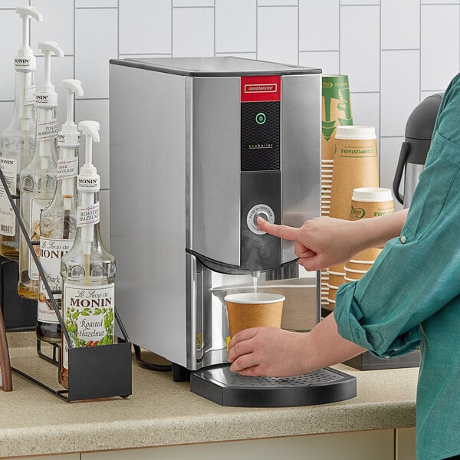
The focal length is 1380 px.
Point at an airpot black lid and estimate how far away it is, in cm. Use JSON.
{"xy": [423, 118], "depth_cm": 232.0}
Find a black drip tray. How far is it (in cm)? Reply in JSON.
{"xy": [271, 387], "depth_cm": 192.9}
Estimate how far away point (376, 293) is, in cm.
172.9
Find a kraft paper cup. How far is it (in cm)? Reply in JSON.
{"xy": [353, 166], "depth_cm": 229.4}
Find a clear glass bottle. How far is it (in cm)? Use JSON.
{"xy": [88, 267], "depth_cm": 196.3}
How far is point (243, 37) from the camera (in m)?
2.429
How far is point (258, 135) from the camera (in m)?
1.967
